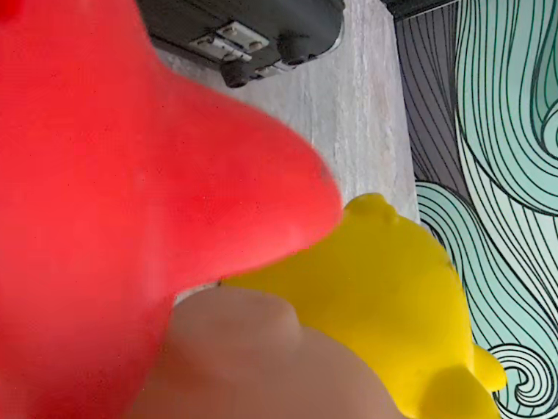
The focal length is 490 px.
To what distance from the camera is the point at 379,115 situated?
0.561 metres

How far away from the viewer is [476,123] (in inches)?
28.36

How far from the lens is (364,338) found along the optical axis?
20.8 cm

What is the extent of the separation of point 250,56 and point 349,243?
0.097m

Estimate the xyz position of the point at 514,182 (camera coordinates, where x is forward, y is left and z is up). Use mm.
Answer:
(703, -309, 30)

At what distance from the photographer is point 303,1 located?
226mm

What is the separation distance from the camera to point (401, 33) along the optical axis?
752 mm

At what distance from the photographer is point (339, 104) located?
441mm

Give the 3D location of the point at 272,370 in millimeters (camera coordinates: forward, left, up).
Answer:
(112, 2, -35)

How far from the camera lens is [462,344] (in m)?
0.213

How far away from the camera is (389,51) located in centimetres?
66.0

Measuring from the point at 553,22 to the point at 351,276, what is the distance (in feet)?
2.006

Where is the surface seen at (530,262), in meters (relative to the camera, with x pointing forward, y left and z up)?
(0.696, -0.331, -0.070)

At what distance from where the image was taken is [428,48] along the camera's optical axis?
74.1 cm
